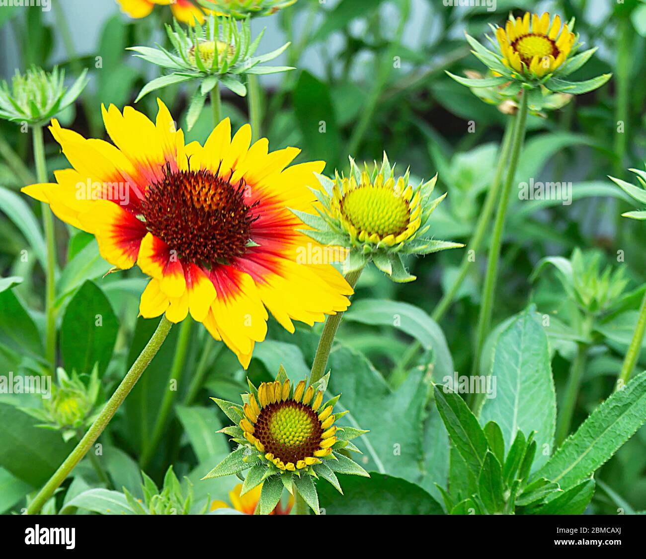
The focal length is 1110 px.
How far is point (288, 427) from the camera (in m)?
0.227
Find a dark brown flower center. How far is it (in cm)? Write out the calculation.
Location: (198, 215)
Edges: (146, 192), (250, 238)
Size in pixels = √((250 − 146)² + (238 − 192)²) = 114 px
True size ≈ 2.5 cm
Depth = focal length × true size ÷ size in pixels = 1110 × 2.5 ÷ 114 = 24.3 cm
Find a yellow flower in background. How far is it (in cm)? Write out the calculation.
Location: (198, 224)
Edges: (51, 131), (343, 309)
Size in pixels = √((343 − 51)² + (309 − 131)²) = 342 px
True size ≈ 7.4 cm
Depth = focal length × true size ÷ size in pixels = 1110 × 7.4 ÷ 342 = 24.0 cm
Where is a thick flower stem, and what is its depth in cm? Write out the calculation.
Location: (497, 243)
Edges: (473, 408), (525, 90)
Size in pixels = √((525 − 473)² + (408 − 90)²) = 322 px
True size ≈ 8.8 cm
Depth = focal length × true size ÷ size in pixels = 1110 × 8.8 ÷ 322 = 30.3 cm
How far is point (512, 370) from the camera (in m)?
0.294
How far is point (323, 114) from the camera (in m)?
0.408
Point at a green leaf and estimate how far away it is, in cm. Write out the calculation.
Location: (523, 383)
Edges: (521, 314), (535, 464)
Size in pixels = √((535 − 521)² + (464 − 314)²) = 151 px
True size ≈ 4.0 cm
Depth = focal length × true size ÷ size in pixels = 1110 × 4.0 ÷ 151 = 29.4 cm
